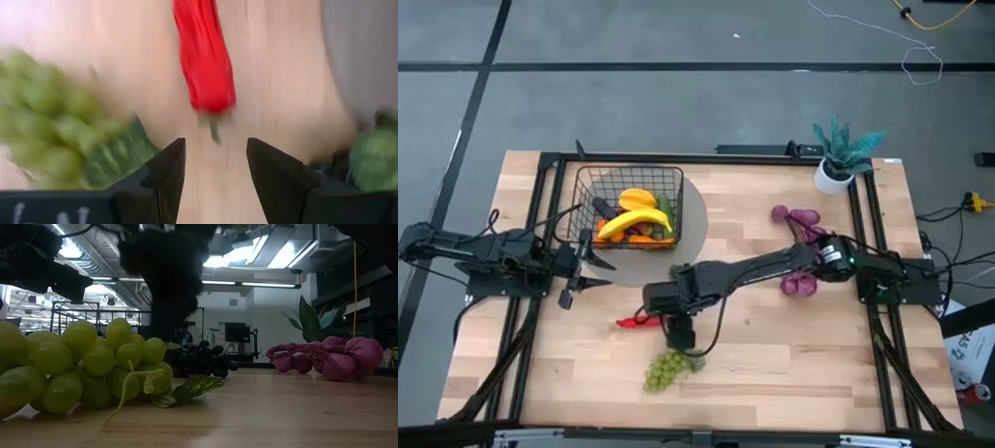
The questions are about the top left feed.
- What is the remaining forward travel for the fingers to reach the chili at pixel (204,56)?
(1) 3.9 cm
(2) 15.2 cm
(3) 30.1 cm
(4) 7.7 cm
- 1
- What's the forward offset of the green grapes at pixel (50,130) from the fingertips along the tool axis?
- 1.4 cm.
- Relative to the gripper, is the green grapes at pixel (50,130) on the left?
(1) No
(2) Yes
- 2
